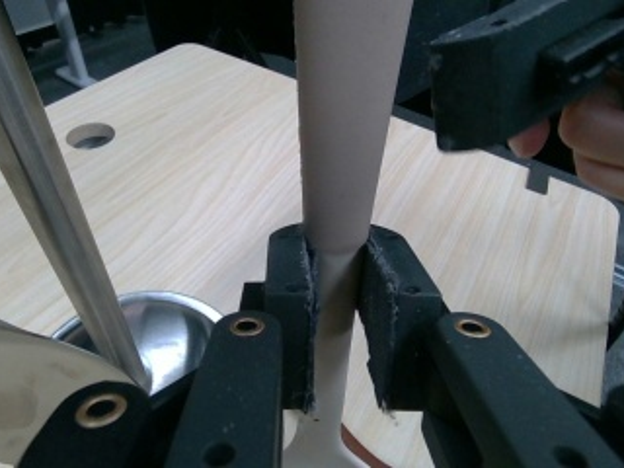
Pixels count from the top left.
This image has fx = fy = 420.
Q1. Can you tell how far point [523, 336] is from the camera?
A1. 33.3 centimeters.

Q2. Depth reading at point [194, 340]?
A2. 29.6 centimeters.

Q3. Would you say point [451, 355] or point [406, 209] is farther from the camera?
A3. Point [406, 209].

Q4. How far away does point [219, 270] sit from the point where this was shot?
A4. 34.6 centimeters.

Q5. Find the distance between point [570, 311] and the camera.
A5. 35.5 centimeters.

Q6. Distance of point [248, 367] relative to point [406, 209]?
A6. 37.3 centimeters.

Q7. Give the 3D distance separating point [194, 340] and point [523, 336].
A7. 25.0 centimeters.

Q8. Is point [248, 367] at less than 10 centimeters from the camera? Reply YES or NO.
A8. YES.

